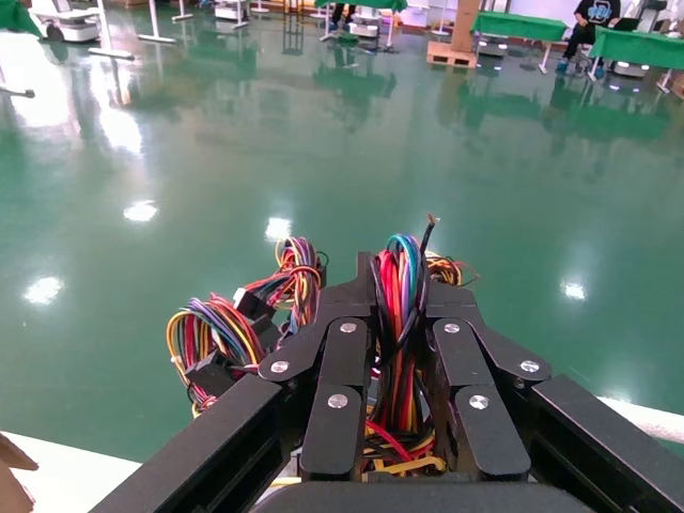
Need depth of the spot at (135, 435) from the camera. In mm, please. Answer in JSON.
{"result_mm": 1357}
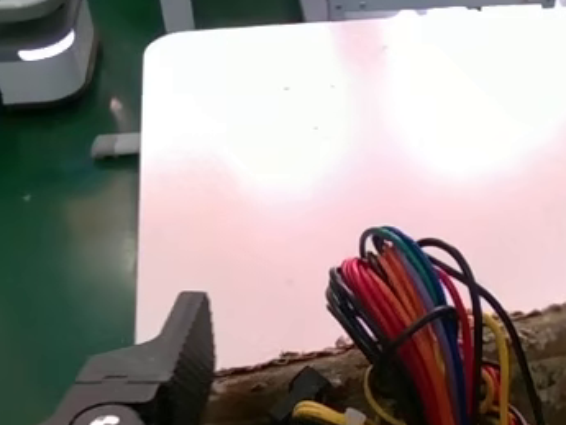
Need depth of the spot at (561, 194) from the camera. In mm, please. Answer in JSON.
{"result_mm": 640}
